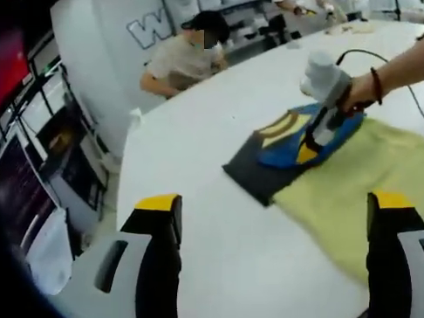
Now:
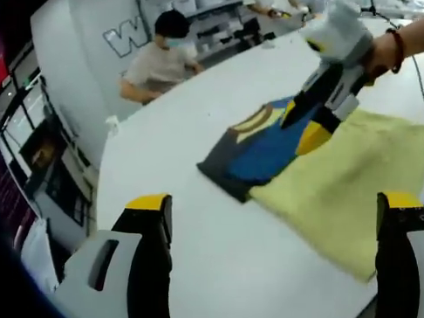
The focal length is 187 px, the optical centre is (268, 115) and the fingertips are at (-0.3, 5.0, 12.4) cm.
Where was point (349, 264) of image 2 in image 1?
[355, 269]
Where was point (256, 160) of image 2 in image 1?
[279, 165]
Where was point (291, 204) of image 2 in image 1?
[309, 211]
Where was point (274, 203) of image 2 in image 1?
[293, 209]
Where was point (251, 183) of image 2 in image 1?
[274, 188]
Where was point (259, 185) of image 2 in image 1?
[281, 190]
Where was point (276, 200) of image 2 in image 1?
[296, 206]
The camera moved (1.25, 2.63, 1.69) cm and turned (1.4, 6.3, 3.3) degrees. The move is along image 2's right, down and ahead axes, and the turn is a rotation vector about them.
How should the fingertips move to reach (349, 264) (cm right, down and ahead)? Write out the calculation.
Match in image 1: (355, 269)
Lens distortion: too large to triangulate
Depth by eye ≈ 15.8 cm
Right of the camera ≈ 10.0 cm
Down from the camera ≈ 18.5 cm
Offset = (right, down, depth) − fingertips = (10.0, 18.5, 15.8) − (-0.3, 5.0, 12.4) = (10.3, 13.5, 3.4) cm
Between the fingers? no
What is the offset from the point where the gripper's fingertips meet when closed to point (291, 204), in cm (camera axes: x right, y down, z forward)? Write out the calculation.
Match in image 1: (309, 211)
Lens distortion: too large to triangulate
Depth by eye ≈ 25.8 cm
Right of the camera ≈ 3.5 cm
Down from the camera ≈ 13.6 cm
Offset = (right, down, depth) − fingertips = (3.5, 13.6, 25.8) − (-0.3, 5.0, 12.4) = (3.8, 8.6, 13.4) cm
Between the fingers? no
